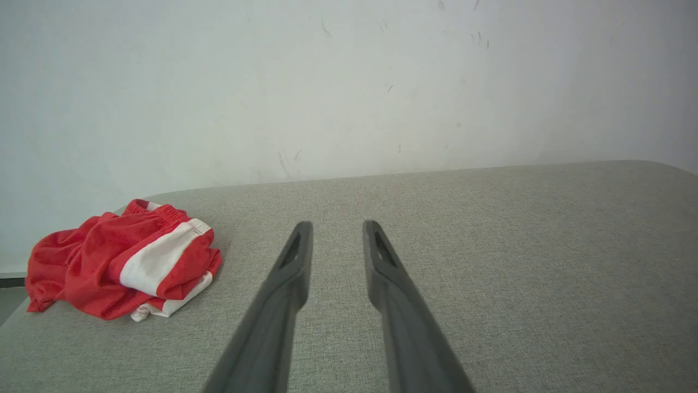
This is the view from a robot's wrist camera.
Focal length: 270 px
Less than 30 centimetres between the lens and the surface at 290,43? no
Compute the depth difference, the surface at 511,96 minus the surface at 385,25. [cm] 8.2
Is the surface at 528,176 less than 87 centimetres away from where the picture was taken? yes
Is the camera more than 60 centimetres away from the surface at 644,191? no
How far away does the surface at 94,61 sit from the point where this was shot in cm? 47.5
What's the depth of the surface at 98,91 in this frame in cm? 50.4
